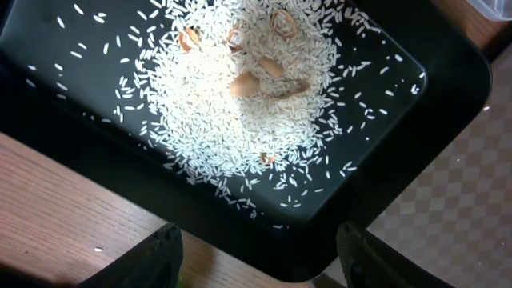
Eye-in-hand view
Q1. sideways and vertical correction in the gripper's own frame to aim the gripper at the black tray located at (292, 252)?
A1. 0.028 meters to the right, 0.097 meters down.

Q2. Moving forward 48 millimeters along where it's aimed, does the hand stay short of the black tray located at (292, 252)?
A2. Yes.

